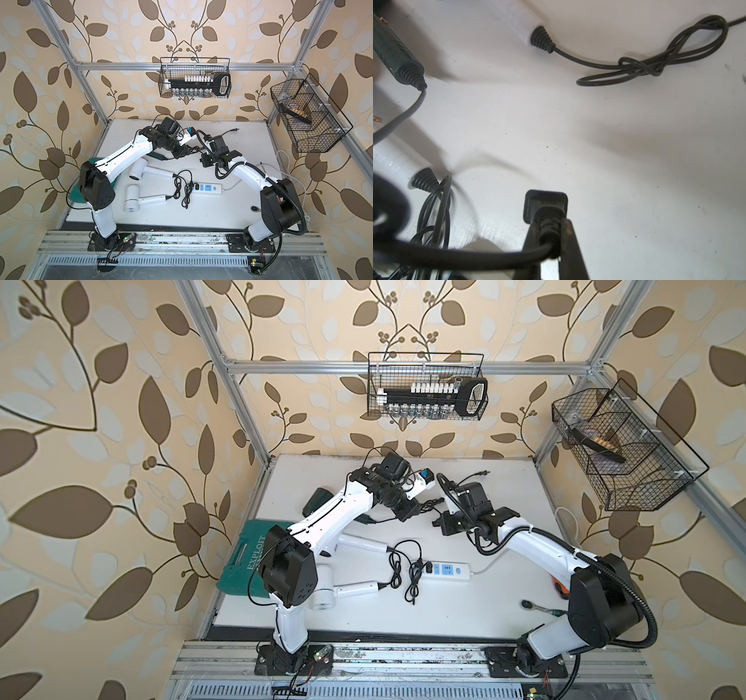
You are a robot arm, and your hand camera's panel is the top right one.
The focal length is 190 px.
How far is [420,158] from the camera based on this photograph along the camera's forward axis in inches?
8.43

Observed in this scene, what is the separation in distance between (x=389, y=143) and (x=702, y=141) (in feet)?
1.140

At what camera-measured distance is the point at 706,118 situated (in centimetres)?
20.8

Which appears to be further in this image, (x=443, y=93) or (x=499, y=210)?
(x=443, y=93)

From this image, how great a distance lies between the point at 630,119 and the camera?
0.704 feet

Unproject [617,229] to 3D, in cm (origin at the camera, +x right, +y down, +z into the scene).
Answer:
(5.7, 8.4, 20.3)

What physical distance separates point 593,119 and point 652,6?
15.0 cm

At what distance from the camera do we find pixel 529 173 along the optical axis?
0.714 feet

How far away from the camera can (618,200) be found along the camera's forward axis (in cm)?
20.6

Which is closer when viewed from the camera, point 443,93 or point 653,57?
point 653,57

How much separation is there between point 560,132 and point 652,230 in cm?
12.9

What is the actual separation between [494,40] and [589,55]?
12.9 cm

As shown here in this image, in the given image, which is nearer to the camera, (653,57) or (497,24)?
(653,57)

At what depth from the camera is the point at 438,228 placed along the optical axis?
8.31 inches

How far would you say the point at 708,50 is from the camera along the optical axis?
217 mm

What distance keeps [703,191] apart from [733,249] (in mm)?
50

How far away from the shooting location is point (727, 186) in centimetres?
19.9

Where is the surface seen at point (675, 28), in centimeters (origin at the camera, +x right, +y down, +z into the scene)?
(13.4, -12.1, 22.3)

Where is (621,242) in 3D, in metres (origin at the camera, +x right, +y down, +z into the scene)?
(0.060, 0.095, 0.201)

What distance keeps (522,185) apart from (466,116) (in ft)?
0.362

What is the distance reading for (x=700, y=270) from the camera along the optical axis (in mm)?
192
